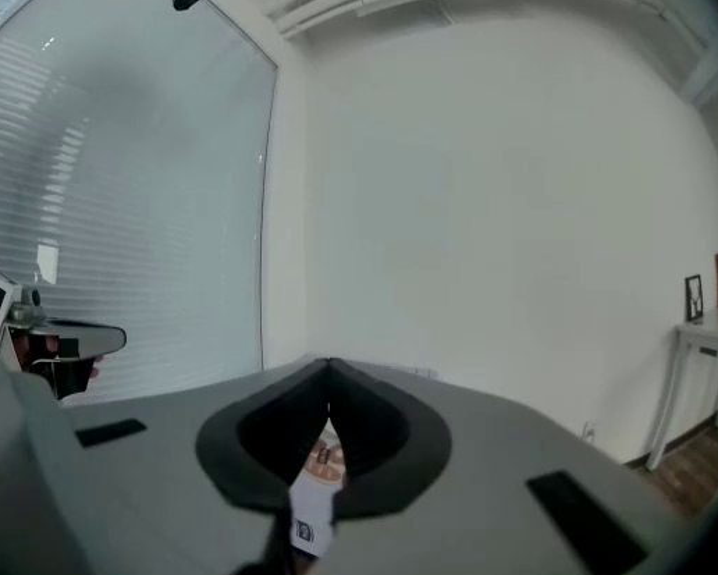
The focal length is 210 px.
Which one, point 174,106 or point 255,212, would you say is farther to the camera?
point 255,212

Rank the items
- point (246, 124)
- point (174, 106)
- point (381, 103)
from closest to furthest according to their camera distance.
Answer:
point (174, 106) → point (246, 124) → point (381, 103)

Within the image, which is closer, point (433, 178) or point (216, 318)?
point (216, 318)

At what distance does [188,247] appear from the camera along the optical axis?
1.637 ft

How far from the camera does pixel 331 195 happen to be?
37.35 inches

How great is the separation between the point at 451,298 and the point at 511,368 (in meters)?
0.35

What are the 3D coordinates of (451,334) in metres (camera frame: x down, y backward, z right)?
(0.183, -0.783, 0.352)

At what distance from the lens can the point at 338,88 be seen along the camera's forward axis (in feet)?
3.02

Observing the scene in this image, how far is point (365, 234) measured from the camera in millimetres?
894

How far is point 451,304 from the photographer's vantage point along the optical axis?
30.78 inches

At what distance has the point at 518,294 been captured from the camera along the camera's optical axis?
696mm

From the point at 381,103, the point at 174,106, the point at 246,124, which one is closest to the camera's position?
the point at 174,106

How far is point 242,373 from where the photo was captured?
2.240ft

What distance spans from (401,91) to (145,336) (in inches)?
57.00

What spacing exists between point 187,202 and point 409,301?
2.820 ft

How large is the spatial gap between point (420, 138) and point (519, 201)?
49.1 cm

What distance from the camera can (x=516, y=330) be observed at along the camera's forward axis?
2.292ft

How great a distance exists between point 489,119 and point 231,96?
110.2 cm

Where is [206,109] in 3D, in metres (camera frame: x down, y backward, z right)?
(-0.621, -0.463, -0.526)

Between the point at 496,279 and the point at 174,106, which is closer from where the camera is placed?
the point at 174,106

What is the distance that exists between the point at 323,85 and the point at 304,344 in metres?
1.55

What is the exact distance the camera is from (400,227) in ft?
2.76

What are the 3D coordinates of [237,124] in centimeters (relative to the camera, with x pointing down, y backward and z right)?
(-64.0, -59.5, -47.1)
